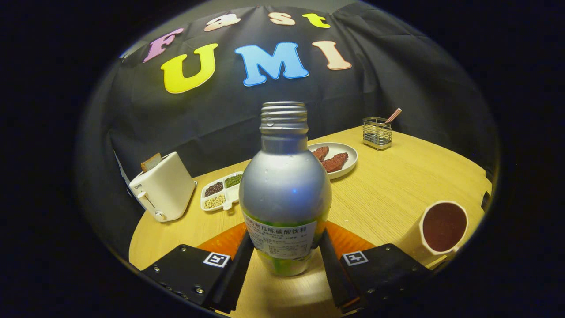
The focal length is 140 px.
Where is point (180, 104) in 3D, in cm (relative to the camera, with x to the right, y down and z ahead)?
(-45.9, -29.7, 44.6)

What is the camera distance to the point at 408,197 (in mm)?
196

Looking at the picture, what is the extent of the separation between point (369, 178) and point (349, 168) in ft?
0.182

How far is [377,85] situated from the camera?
2.124 ft

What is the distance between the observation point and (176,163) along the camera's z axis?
35.0cm

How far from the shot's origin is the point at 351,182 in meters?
0.295

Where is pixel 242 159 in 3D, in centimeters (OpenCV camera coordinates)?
(-20.0, -2.9, 63.4)

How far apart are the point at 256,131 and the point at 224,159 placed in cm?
20.4

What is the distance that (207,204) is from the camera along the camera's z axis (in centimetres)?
30.3

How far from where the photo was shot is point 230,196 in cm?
32.6

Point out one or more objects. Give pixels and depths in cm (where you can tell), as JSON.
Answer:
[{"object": "orange coaster", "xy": [220, 242], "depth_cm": 9.1}, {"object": "cup", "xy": [442, 227]}, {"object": "table", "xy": [410, 176], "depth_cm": 23.9}]

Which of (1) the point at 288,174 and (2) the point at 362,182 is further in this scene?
(2) the point at 362,182

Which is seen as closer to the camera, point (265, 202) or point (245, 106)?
point (265, 202)

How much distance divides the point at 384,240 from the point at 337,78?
2.779ft

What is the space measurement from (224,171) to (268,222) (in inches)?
19.29

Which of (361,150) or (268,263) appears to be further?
(361,150)

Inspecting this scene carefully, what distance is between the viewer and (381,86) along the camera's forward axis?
62.9 cm

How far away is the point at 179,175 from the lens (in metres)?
0.346
